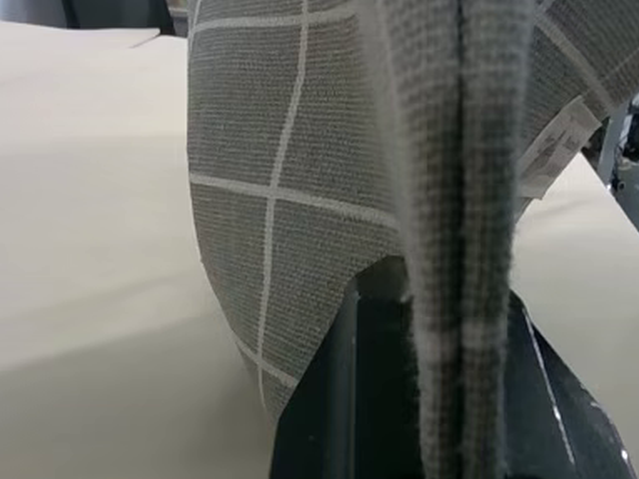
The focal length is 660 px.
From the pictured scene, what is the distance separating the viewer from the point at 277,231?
0.12 m

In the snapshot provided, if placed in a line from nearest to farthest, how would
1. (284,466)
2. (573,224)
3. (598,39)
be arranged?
(284,466)
(598,39)
(573,224)

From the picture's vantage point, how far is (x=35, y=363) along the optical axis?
185mm

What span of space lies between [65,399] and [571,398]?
13.9 cm

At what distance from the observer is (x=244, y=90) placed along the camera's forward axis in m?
0.12

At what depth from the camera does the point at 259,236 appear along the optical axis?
12.2 cm

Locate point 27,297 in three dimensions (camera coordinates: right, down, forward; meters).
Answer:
(-0.092, 0.019, 0.216)

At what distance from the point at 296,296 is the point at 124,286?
127 mm

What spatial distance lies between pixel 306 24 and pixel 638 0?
0.06 metres

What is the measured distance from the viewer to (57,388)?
6.90 inches

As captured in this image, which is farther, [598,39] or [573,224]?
[573,224]

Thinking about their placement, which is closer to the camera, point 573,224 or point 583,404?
point 583,404

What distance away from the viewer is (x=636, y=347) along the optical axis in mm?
226

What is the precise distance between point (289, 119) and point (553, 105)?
0.150 feet

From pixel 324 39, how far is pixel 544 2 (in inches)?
1.43

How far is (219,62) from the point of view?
129 mm

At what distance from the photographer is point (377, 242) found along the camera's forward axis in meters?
0.10

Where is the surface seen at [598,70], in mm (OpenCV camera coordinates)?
(48, -29, 111)

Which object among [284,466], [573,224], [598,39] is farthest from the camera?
[573,224]

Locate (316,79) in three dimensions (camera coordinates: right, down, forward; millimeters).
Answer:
(0, -27, 112)

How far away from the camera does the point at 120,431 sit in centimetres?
15.9

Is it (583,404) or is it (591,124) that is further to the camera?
(591,124)
